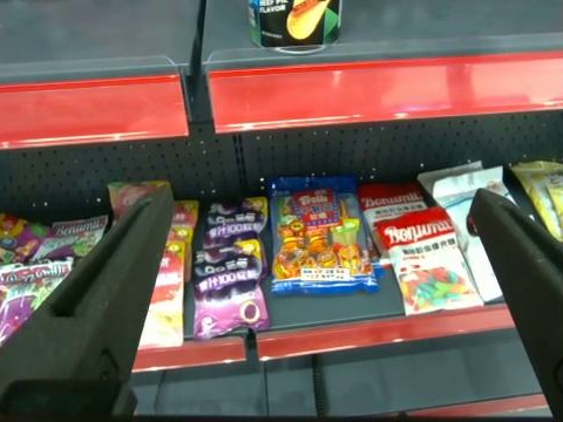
Looking through the camera, the spot at pixel <47, 203> is about 75.2 cm away.
In this image, the depth of the spot at pixel <324, 185> is roughly 71.7 cm.
The distance between the camera and the spot at pixel <332, 162> comes out to 72.9 cm.
The spot at pixel <271, 108> lies at roughly 26.3 cm from the camera.
Of the spot at pixel <133, 27> and the spot at pixel <395, 355>, nearest the camera position is the spot at pixel <133, 27>.
